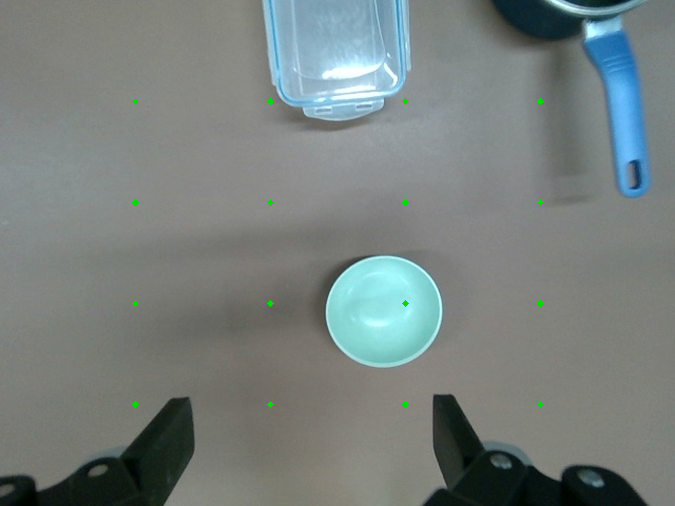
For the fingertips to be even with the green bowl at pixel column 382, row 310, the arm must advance 13.5 in.
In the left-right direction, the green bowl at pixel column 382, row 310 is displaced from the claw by 2.6 in to the right.
